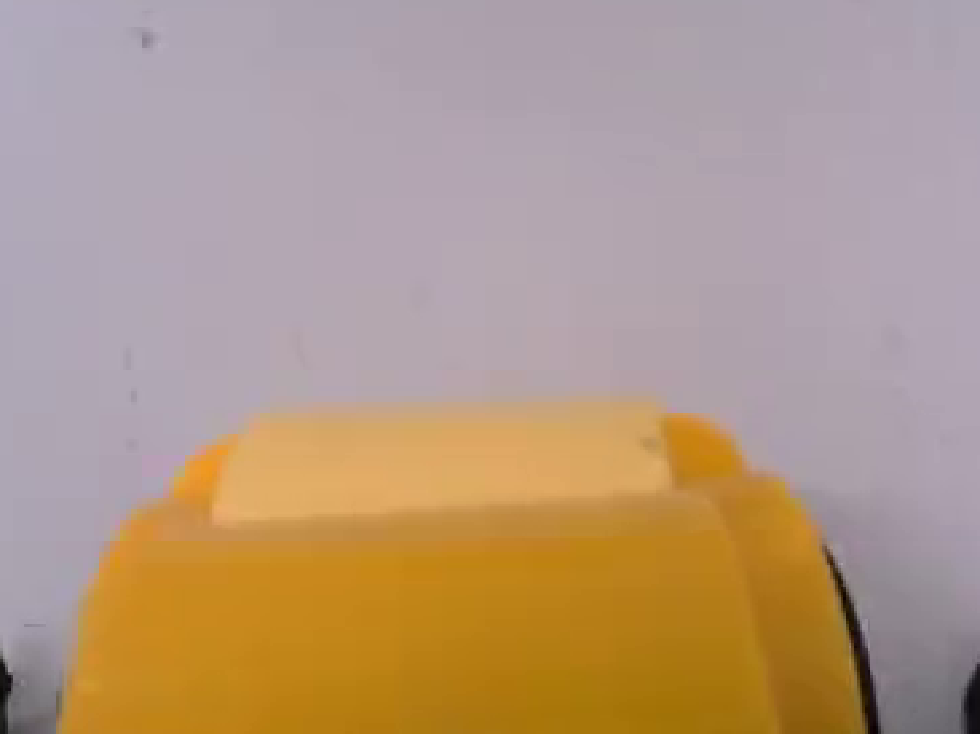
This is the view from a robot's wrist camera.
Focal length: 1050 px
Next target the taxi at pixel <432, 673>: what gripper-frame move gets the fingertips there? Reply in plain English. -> To bring the fingertips to the taxi at pixel <432, 673>, the gripper must move 0 centimeters to the left, 3 centimeters up and 2 centimeters back.
